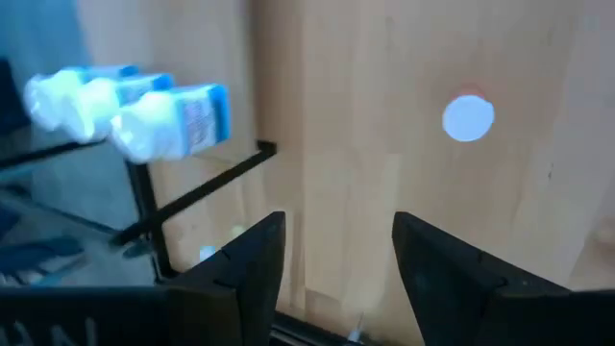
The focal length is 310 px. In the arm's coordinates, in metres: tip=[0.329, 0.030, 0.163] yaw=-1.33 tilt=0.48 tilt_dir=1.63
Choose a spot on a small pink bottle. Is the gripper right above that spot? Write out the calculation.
Small pink bottle: pixel (468, 118)
Going straight down, the gripper lands at: (417, 148)
Offset right in the image ~ 0.036 m
Offset up in the image ~ 0.030 m
Image right, in the arm's axes = (cos(yaw), sin(yaw)) = (cos(-1.33), sin(-1.33)) = (0.238, -0.971)
Image up, in the arm's axes = (-sin(yaw), cos(yaw)) = (0.971, 0.238)
Move = offset right * image right + offset up * image up = 0.036 * (0.238, -0.971) + 0.030 * (0.971, 0.238) = (0.038, -0.028) m
New position = tip + move = (0.329, 0.030) + (0.038, -0.028) = (0.367, 0.002) m
Length of the move = sqrt(0.038**2 + (-0.028)**2) = 0.047 m
Lined up (within 0.02 m)? 0.047 >= 0.02, so no
